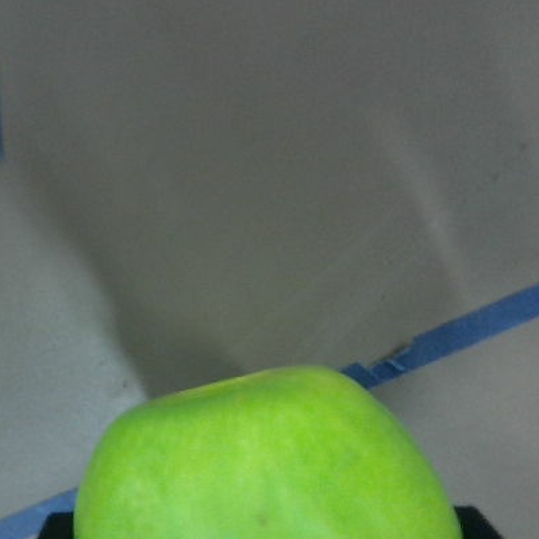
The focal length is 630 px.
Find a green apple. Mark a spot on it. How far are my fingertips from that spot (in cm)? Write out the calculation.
Where the fingertips would meet: pixel (258, 527), depth ≈ 16.0 cm
Green apple: pixel (268, 497), depth ≈ 13.9 cm
Ahead = object depth - fingertip depth = 13.9 - 16.0 = -2.1 cm
Right of the fingertips ≈ 0.1 cm
Down from the fingertips ≈ -1.4 cm
Distance = √(ahead² + right² + down²) = √((-2.1)² + 0.1² + (-1.4)²) = 2.5 cm
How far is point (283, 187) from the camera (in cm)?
16.1
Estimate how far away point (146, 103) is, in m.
0.154
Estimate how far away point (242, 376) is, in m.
0.176
